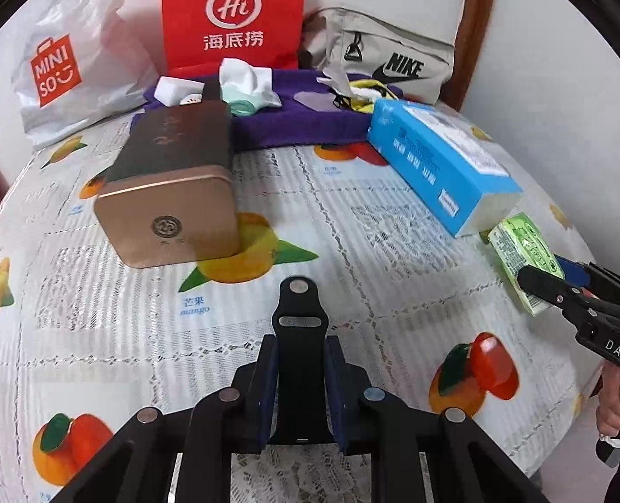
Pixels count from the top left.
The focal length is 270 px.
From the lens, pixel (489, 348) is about fifteen centimetres away.
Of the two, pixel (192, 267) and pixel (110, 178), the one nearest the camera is pixel (110, 178).
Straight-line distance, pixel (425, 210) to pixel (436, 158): five centimetres.
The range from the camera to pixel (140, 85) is thirty centimetres.
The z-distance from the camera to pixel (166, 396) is ten centimetres.
